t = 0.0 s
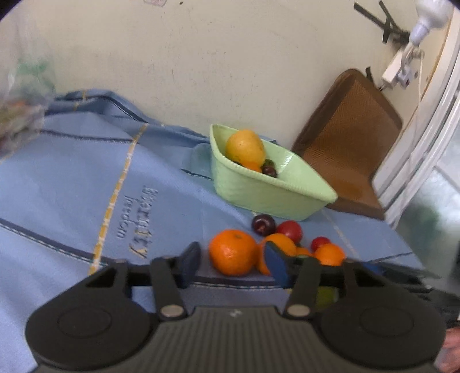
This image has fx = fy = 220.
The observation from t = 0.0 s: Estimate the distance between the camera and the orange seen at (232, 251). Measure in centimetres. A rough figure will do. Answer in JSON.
{"value_cm": 15}

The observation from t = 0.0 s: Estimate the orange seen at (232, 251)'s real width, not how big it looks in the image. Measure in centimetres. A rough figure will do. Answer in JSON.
{"value_cm": 4}

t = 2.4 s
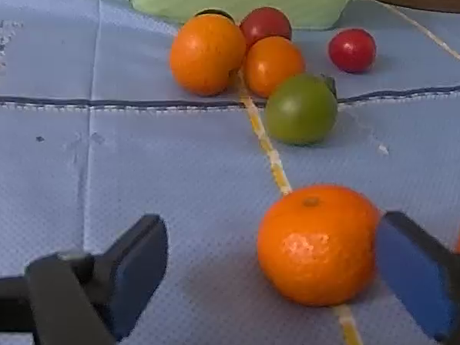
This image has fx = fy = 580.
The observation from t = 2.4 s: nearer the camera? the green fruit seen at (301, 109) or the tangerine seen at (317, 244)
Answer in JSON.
{"value": "tangerine"}

